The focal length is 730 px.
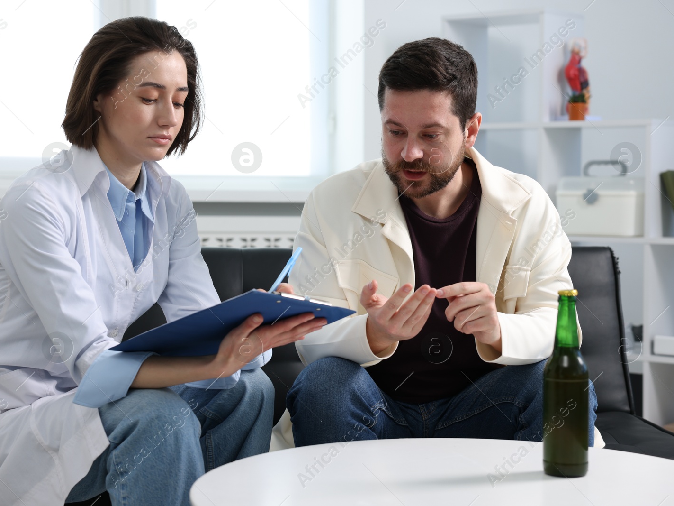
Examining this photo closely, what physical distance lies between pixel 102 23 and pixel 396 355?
6.15ft

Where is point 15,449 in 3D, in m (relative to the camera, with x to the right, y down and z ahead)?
(-0.52, 0.32, 1.19)

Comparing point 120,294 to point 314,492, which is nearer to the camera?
point 314,492

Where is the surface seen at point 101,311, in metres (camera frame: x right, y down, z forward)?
(-0.45, 0.11, 1.41)

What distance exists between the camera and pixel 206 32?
2877 millimetres

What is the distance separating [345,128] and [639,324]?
56.9 inches

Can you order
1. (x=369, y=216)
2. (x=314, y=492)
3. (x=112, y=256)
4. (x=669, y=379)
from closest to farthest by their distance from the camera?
1. (x=314, y=492)
2. (x=112, y=256)
3. (x=369, y=216)
4. (x=669, y=379)

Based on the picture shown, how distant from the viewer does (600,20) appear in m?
3.06

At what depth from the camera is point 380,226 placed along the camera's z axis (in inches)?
65.3

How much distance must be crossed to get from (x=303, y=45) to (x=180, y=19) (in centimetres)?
50

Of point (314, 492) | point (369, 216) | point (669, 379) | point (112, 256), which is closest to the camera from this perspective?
point (314, 492)

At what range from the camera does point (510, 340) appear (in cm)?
144

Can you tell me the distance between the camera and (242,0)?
9.56 ft

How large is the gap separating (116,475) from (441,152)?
0.96 m

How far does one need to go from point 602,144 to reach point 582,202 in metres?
0.53

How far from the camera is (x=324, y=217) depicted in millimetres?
1701

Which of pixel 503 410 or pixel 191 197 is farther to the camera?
pixel 191 197

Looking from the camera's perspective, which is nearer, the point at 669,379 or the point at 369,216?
the point at 369,216

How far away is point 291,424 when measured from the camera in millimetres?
1579

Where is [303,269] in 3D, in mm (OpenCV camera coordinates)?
(-75, 36, 1644)

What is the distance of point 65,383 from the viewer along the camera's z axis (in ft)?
4.40

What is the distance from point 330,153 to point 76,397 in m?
2.07

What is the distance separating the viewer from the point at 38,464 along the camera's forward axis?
1188 millimetres
